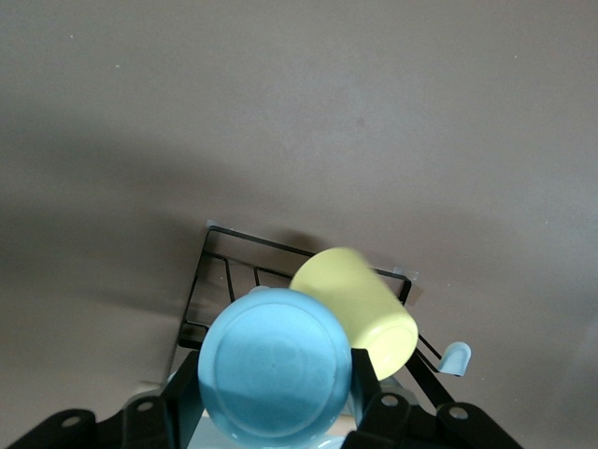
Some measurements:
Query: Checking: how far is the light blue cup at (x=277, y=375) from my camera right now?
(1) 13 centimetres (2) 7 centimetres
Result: 1
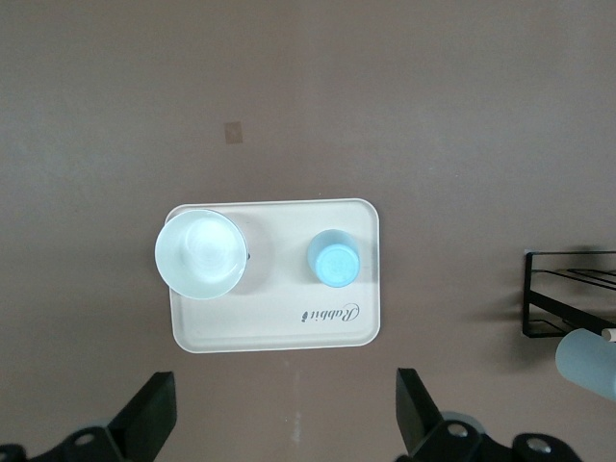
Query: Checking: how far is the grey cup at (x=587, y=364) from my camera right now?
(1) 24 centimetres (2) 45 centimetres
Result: 2
